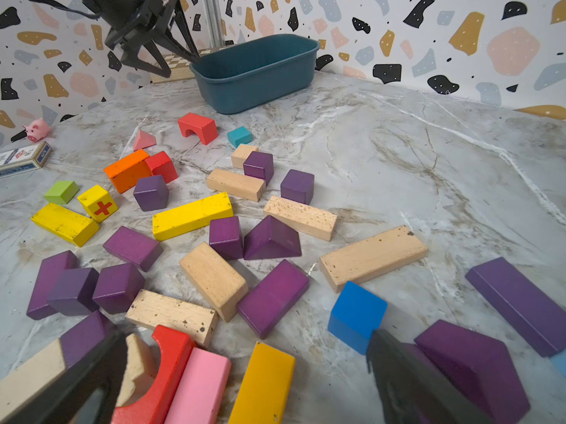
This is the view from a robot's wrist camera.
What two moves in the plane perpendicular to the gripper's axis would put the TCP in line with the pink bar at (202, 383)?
Left: 3 cm; down: 9 cm.
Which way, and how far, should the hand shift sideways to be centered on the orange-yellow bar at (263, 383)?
Right: 1 cm.
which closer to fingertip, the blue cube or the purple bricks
The blue cube.
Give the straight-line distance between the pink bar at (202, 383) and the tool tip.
About 10 cm.
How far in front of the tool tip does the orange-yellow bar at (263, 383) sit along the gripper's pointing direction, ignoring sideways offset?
About 3 cm.
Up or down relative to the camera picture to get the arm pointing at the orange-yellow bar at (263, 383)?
Down.
